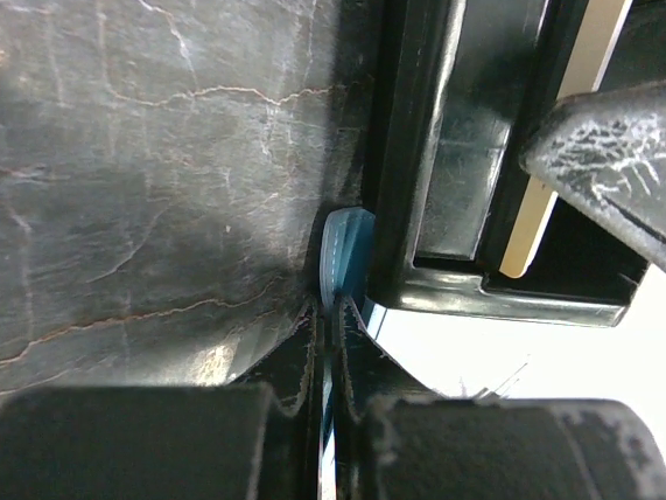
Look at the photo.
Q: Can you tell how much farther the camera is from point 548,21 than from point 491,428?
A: 6.3cm.
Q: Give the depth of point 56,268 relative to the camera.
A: 8.0cm.
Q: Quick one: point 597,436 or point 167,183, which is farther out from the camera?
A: Point 167,183.
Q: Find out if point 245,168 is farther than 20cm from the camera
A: No.
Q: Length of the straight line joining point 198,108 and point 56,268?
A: 3.9cm.
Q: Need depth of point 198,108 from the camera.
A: 8.8cm.
